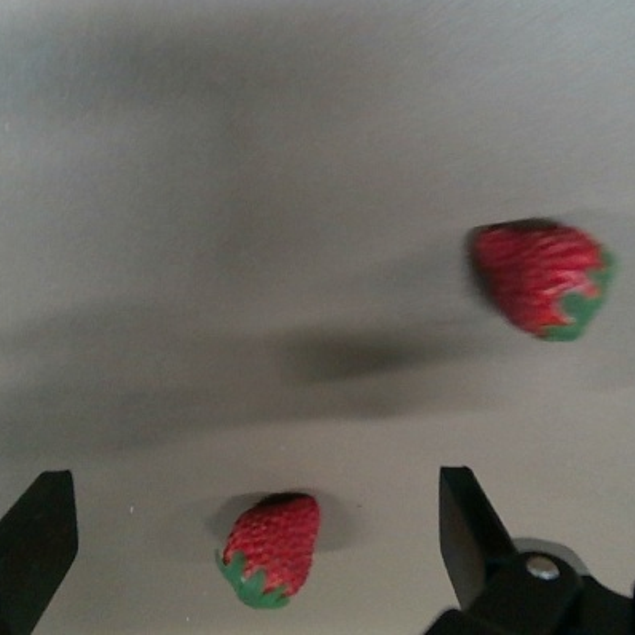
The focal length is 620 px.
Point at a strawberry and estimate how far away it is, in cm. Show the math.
Pixel: (265, 562)
Opposite edges: (233, 526), (311, 567)
Span in the image = √((311 − 233)² + (567 − 526)²) = 88 px
True span ≈ 3.0 cm
Distance from the camera = focal length × true span ÷ span in the image = 620 × 3.0 ÷ 88 = 21.1 cm
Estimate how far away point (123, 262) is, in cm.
19.2
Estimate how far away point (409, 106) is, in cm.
16.7
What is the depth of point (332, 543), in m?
0.23
